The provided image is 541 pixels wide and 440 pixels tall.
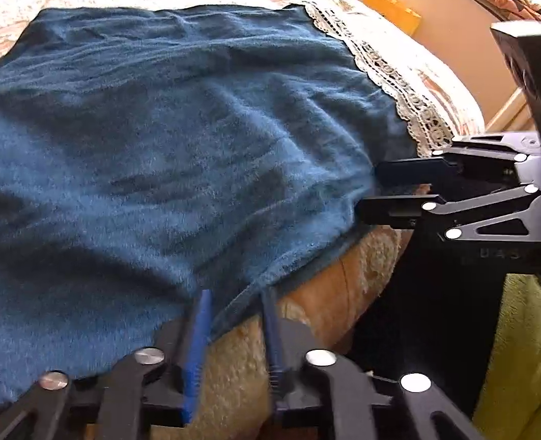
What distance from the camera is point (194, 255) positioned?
0.405 feet

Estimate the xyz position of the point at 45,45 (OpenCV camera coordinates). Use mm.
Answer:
(-137, -112, 136)

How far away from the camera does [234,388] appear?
13.1 centimetres

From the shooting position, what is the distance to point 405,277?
25.6 centimetres

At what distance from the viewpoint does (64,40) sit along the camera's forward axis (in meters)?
0.144

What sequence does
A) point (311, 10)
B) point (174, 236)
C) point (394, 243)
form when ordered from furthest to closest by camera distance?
point (311, 10) > point (394, 243) > point (174, 236)

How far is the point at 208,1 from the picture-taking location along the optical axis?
0.259 meters

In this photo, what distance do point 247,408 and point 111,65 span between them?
20.2cm

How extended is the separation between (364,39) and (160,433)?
13.56 inches

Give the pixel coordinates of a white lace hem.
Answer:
[386, 72]

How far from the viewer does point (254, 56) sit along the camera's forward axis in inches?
7.29

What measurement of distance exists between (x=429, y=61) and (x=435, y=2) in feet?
4.258

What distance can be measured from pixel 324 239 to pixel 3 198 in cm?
15.1

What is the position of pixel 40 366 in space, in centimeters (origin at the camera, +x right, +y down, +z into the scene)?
(-7.9, 5.2, 8.0)

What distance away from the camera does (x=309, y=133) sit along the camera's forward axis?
18.2 cm

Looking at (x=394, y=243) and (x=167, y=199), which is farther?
(x=394, y=243)

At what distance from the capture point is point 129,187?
124 millimetres

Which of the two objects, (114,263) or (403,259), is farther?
(403,259)
